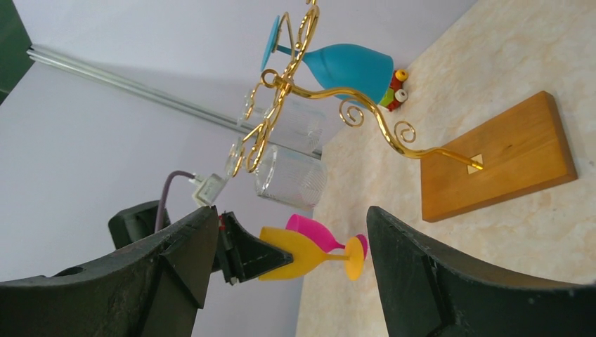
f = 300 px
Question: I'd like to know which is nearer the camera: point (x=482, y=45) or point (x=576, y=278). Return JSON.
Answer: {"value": "point (x=576, y=278)"}

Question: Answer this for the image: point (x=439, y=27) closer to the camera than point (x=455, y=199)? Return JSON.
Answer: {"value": false}

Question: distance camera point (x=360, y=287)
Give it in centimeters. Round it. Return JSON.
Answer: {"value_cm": 63}

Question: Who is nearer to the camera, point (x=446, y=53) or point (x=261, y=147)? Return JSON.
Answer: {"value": "point (x=261, y=147)"}

